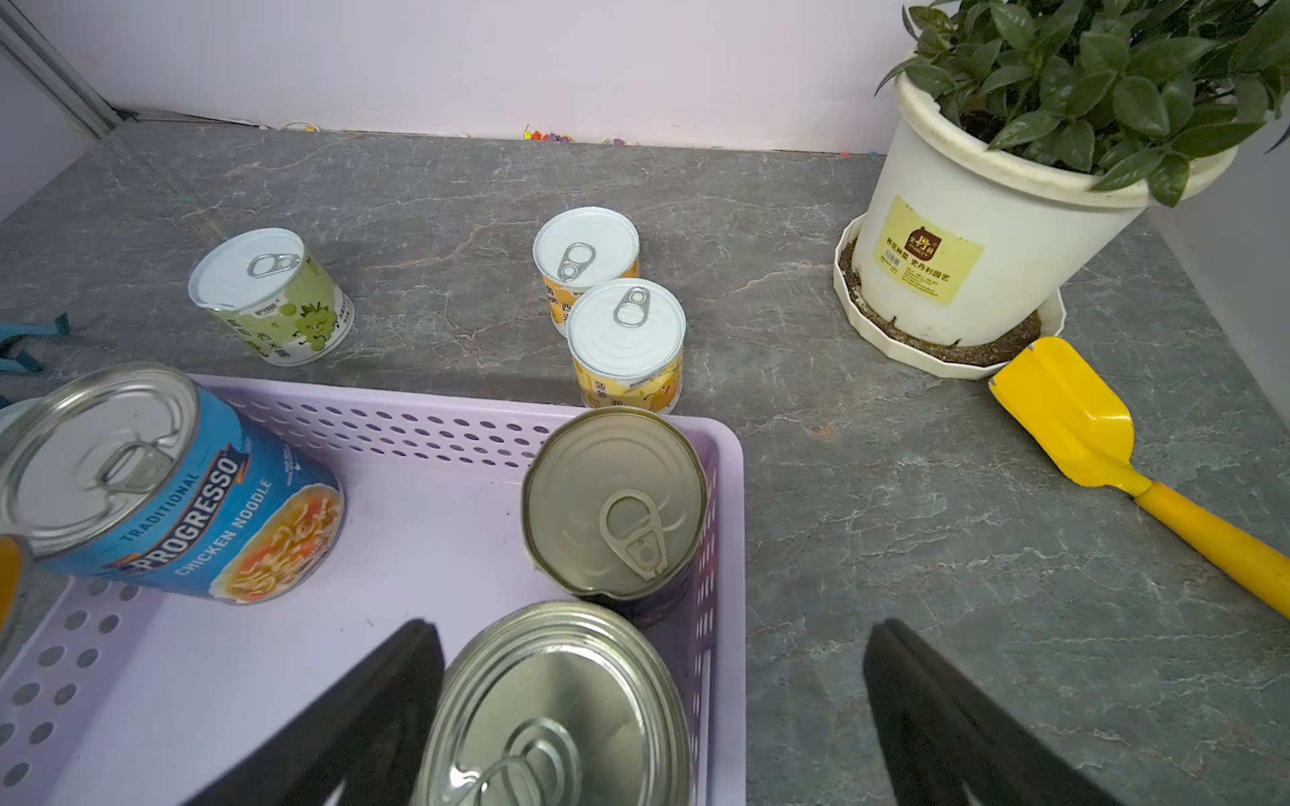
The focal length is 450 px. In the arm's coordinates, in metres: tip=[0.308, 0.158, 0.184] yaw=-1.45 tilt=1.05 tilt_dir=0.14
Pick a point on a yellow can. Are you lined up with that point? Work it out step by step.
Yellow can: pixel (588, 242)
Going straight down, the gripper lands at: (656, 671)
Gap right in the picture ≈ -0.048 m
Gap up in the picture ≈ 0.250 m
Picture right, in the arm's axes = (cos(yaw), sin(yaw)) = (cos(-1.45), sin(-1.45)) = (0.121, -0.993)
Picture up, in the arm's axes = (-sin(yaw), cos(yaw)) = (0.993, 0.121)
Move = gap right × picture right + gap up × picture up = -0.048 × (0.121, -0.993) + 0.250 × (0.993, 0.121) = (0.242, 0.078) m
Target = tip + move = (0.308, 0.158) + (0.242, 0.078) = (0.550, 0.236) m
Length of the move = √(0.242² + 0.078²) = 0.254 m
Lined up (within 0.02 m)? 0.254 ≥ 0.02, so no
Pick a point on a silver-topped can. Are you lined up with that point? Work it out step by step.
Silver-topped can: pixel (615, 482)
Going straight down, the gripper lands at: (656, 671)
Gap right in the picture ≈ -0.016 m
Gap up in the picture ≈ 0.061 m
Picture right, in the arm's axes = (cos(yaw), sin(yaw)) = (cos(-1.45), sin(-1.45)) = (0.121, -0.993)
Picture up, in the arm's axes = (-sin(yaw), cos(yaw)) = (0.993, 0.121)
Move = gap right × picture right + gap up × picture up = -0.016 × (0.121, -0.993) + 0.061 × (0.993, 0.121) = (0.059, 0.023) m
Target = tip + move = (0.308, 0.158) + (0.059, 0.023) = (0.367, 0.181) m
Length of the move = √(0.059² + 0.023²) = 0.063 m
Lined up (within 0.02 m)? 0.063 ≥ 0.02, so no
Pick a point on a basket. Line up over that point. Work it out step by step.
Basket: pixel (150, 684)
Going straight down, the gripper lands at: (656, 671)
Gap right in the picture ≈ -0.273 m
Gap up in the picture ≈ -0.002 m
Picture right, in the arm's axes = (cos(yaw), sin(yaw)) = (cos(-1.45), sin(-1.45)) = (0.121, -0.993)
Picture up, in the arm's axes = (-sin(yaw), cos(yaw)) = (0.993, 0.121)
Move = gap right × picture right + gap up × picture up = -0.273 × (0.121, -0.993) + (-0.002) × (0.993, 0.121) = (-0.035, 0.271) m
Target = tip + move = (0.308, 0.158) + (-0.035, 0.271) = (0.273, 0.429) m
Length of the move = √((-0.035)² + 0.271²) = 0.273 m
Lined up before moving (within 0.02 m)? 0.273 ≥ 0.02, so no
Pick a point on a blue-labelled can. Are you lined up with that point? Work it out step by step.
Blue-labelled can: pixel (154, 491)
Going straight down, the gripper lands at: (656, 671)
Gap right in the picture ≈ -0.204 m
Gap up in the picture ≈ 0.057 m
Picture right, in the arm's axes = (cos(yaw), sin(yaw)) = (cos(-1.45), sin(-1.45)) = (0.121, -0.993)
Picture up, in the arm's axes = (-sin(yaw), cos(yaw)) = (0.993, 0.121)
Move = gap right × picture right + gap up × picture up = -0.204 × (0.121, -0.993) + 0.057 × (0.993, 0.121) = (0.032, 0.209) m
Target = tip + move = (0.308, 0.158) + (0.032, 0.209) = (0.340, 0.367) m
Length of the move = √(0.032² + 0.209²) = 0.211 m
Lined up (within 0.02 m)? 0.211 ≥ 0.02, so no
